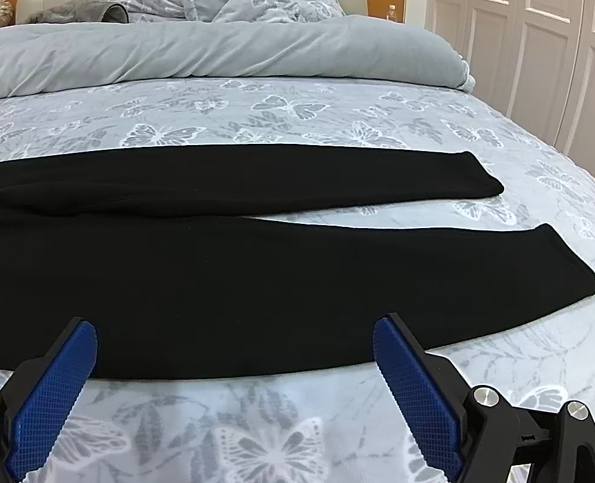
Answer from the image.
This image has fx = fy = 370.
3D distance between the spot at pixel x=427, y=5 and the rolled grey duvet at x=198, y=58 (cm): 191
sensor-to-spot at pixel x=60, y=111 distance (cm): 65
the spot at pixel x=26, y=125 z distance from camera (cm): 59
